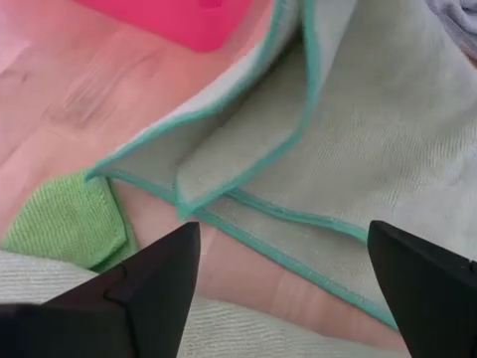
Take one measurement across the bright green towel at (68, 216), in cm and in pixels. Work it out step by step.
Physical size: about 5.8 cm
Opposite edges: (24, 206), (131, 232)
Size in the image = sqrt((131 - 24)^2 + (232 - 206)^2) = 110 px
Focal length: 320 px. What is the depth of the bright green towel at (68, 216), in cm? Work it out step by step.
Depth = focal length * physical size / size in the image = 320 * 5.8 / 110 = 16.9 cm
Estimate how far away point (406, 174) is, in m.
0.224
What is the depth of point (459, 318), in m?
0.066
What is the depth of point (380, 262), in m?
0.098
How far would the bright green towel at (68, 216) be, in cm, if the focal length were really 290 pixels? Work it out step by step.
Depth = focal length * physical size / size in the image = 290 * 5.8 / 110 = 15.3 cm
